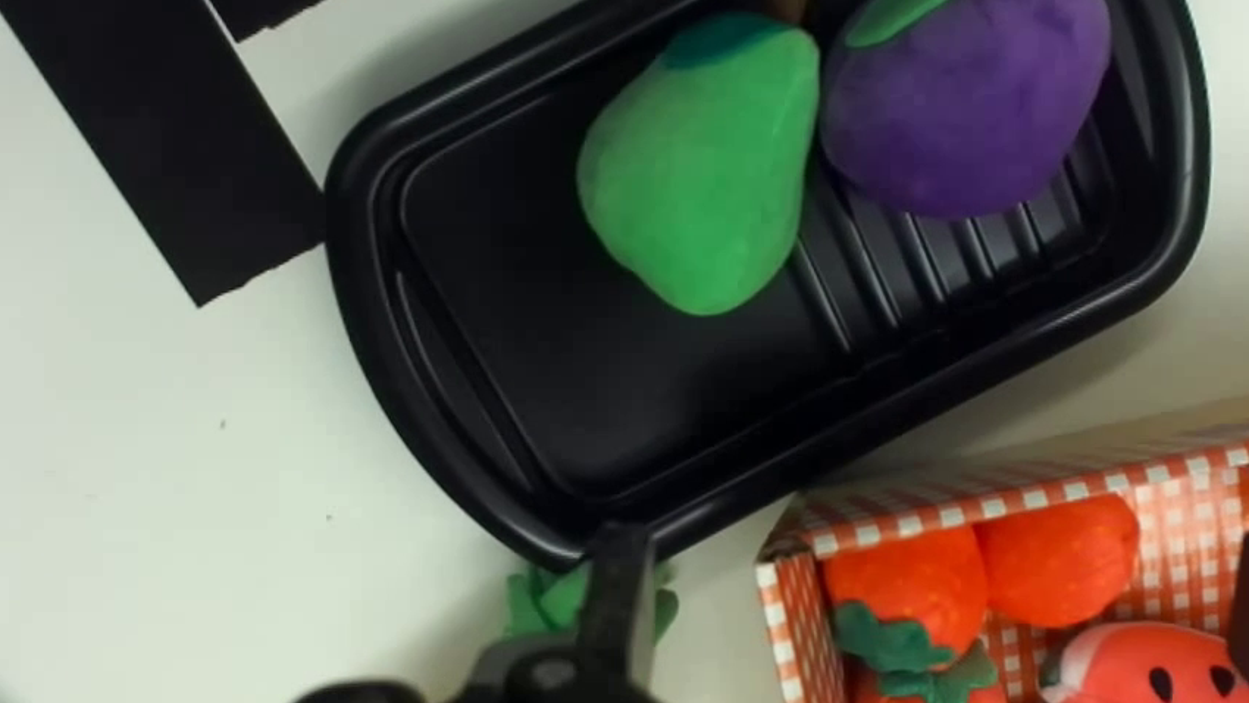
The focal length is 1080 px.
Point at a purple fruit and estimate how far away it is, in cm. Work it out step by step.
Pixel: (964, 72)
Endpoints: (856, 13), (1079, 129)
Span in pixels = √((1079 − 856)² + (129 − 13)²) = 251 px
Real span ≈ 6.6 cm
Depth = focal length × real span ÷ span in pixels = 1080 × 6.6 ÷ 251 = 28.4 cm
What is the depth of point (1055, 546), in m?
0.327
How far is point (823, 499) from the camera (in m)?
0.326
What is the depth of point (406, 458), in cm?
34.8
